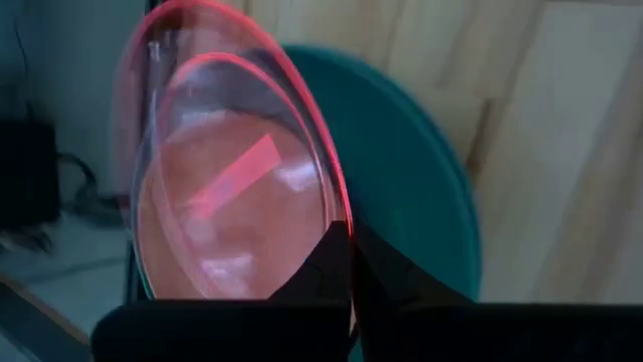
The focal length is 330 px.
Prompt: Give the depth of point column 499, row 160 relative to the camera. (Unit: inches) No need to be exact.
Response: 7 inches

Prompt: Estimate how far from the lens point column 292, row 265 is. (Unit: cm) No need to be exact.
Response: 15 centimeters

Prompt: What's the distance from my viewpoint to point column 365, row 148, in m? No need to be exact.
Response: 0.20 meters

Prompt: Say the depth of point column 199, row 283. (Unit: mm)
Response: 177 millimeters

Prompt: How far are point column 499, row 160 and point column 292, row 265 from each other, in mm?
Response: 127 millimeters

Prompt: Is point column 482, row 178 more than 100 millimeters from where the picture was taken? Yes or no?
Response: Yes

